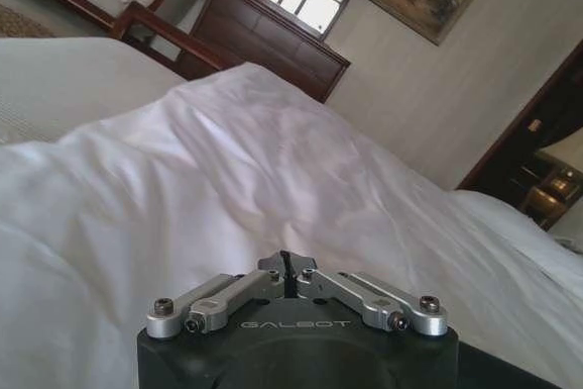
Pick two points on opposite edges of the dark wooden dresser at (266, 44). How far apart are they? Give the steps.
Actual span ≈ 112.3 cm
Edge pixels: (206, 5), (332, 88)
Span in pixels = √((332 - 206)² + (88 - 5)²) = 151 px
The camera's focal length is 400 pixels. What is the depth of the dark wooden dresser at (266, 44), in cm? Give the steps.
Distance = focal length × actual span / span in pixels = 400 × 112.3 / 151 = 297.5 cm
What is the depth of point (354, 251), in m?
0.468
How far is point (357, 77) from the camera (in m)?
3.468
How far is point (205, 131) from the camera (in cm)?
53.1
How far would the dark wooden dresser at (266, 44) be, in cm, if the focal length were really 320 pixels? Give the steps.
Distance = focal length × actual span / span in pixels = 320 × 112.3 / 151 = 238.0 cm
